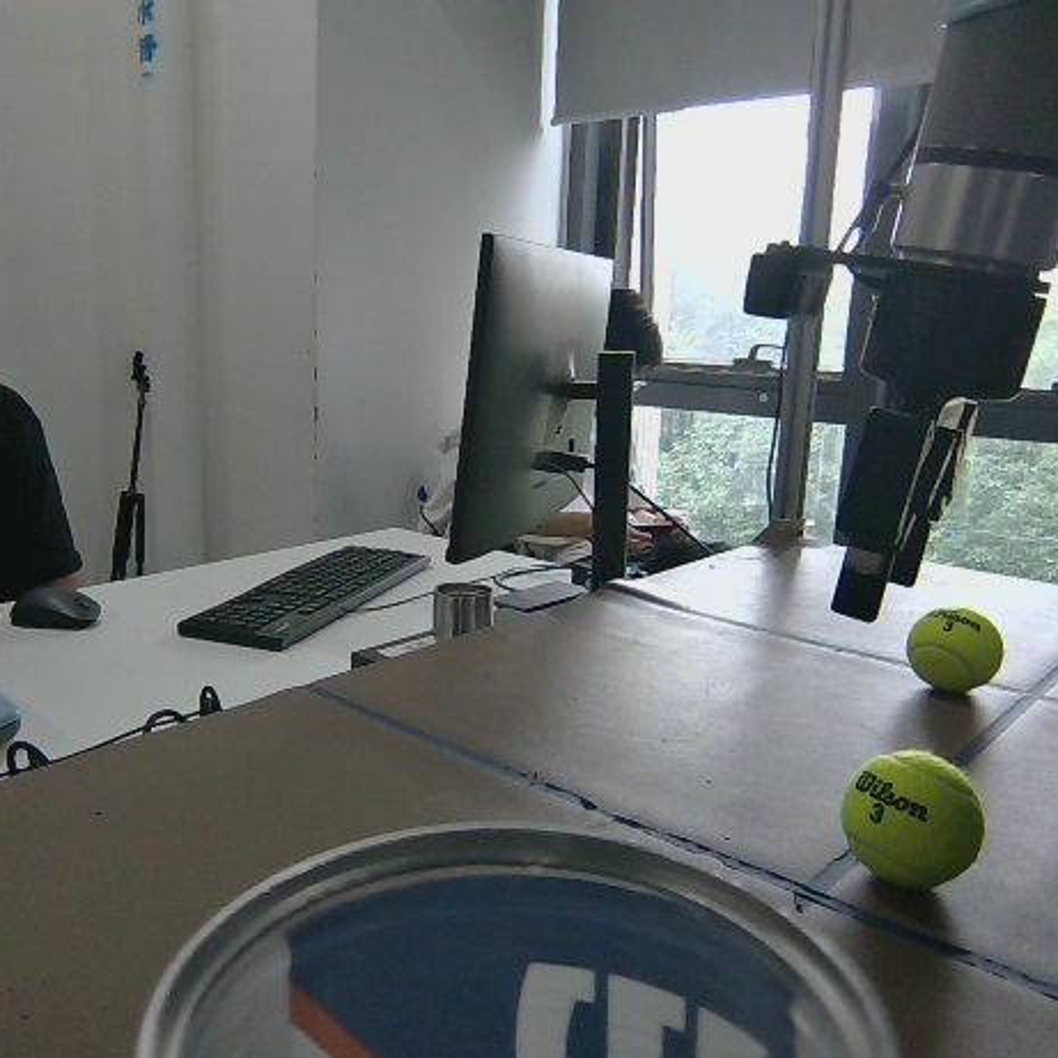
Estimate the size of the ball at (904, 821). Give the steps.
Physical size: about 6.7 cm
Edges: (851, 848), (975, 787)
Apparent size = sqrt((975 - 851)^2 + (848 - 787)^2) = 138 px
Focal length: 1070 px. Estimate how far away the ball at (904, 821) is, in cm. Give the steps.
Depth = focal length * physical size / apparent size = 1070 * 6.7 / 138 = 51.9 cm
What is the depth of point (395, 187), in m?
2.530
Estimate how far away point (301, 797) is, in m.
0.630
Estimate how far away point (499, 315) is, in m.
1.021
